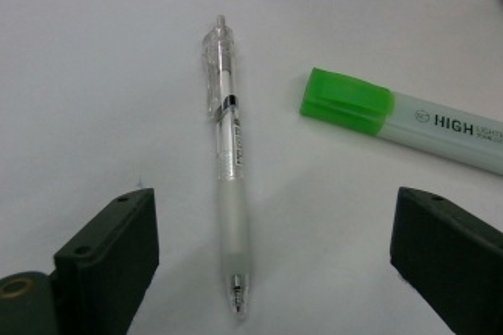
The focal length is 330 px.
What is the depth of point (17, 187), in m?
0.138
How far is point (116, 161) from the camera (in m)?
0.147
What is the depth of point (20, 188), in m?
0.138
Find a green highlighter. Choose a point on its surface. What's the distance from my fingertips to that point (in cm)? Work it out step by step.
Where the fingertips would meet: pixel (279, 202), depth ≈ 11.2 cm
Green highlighter: pixel (488, 144), depth ≈ 15.4 cm
Ahead = object depth - fingertip depth = 15.4 - 11.2 = 4.2 cm
Right of the fingertips ≈ 10.3 cm
Down from the fingertips ≈ -2.5 cm
Total distance = √(ahead² + right² + down²) = √(4.2² + 10.3² + (-2.5)²) = 11.4 cm
